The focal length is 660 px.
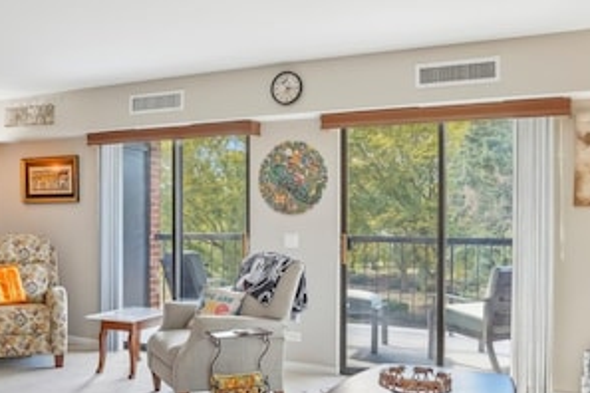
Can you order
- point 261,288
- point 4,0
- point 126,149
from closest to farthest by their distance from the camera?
point 4,0, point 261,288, point 126,149

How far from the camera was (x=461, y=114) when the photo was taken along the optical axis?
178 inches

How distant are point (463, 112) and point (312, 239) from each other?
143 centimetres

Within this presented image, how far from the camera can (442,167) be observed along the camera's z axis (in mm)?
4790

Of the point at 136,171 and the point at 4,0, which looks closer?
the point at 4,0

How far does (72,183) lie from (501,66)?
382 cm

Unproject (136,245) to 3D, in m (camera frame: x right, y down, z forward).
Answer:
(-1.47, 0.45, 5.92)

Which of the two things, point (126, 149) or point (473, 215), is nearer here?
point (473, 215)

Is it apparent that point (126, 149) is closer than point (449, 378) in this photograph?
No

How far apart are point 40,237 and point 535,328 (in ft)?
13.6

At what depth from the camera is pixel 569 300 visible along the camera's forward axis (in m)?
4.37

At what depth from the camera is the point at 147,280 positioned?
232 inches

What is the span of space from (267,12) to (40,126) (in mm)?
3137

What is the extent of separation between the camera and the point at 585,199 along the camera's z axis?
4.33 m

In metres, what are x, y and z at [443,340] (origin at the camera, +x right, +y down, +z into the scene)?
(1.06, 1.04, 4.80)

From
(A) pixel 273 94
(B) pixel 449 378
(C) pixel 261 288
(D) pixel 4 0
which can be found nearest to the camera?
(B) pixel 449 378

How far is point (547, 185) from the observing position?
438 cm

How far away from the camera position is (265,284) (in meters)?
4.25

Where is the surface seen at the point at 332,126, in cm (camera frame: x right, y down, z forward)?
(27, -51, 490)

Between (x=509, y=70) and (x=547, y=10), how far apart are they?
0.58 m

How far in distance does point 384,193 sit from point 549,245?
1.18m

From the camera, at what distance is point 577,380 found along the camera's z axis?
4.34 metres

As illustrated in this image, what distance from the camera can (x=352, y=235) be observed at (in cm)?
500
